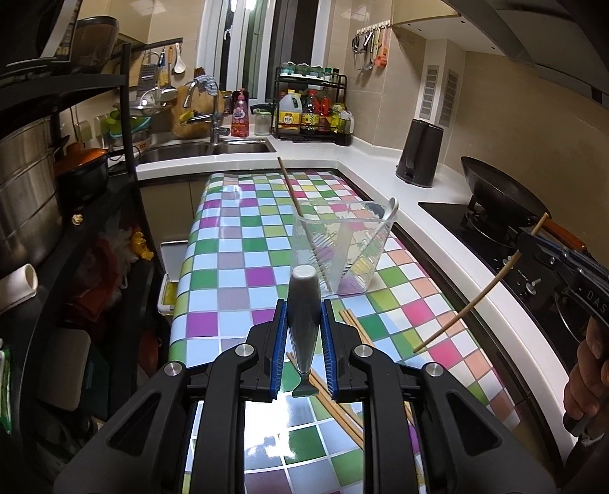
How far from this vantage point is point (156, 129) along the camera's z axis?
101.5cm

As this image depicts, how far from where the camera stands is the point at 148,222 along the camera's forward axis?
2.670ft

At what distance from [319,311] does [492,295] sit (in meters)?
0.426

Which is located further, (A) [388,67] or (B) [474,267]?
(A) [388,67]

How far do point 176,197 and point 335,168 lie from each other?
64.7cm

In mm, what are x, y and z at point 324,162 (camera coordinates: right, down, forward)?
(78, -339, 888)

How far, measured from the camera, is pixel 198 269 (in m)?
0.398

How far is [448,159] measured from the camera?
964 mm

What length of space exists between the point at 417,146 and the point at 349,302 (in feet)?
2.047

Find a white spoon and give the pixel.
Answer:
[388, 207]

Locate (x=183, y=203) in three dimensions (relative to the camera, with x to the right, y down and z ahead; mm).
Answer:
(-477, -172, 824)

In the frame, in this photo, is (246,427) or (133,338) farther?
(133,338)

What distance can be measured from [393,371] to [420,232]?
51.3 cm

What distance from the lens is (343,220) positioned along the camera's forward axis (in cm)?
30.3

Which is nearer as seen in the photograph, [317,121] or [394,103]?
[394,103]

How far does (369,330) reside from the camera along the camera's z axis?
13.42 inches

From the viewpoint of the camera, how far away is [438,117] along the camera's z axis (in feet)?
2.748

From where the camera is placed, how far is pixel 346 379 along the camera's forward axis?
0.068 metres
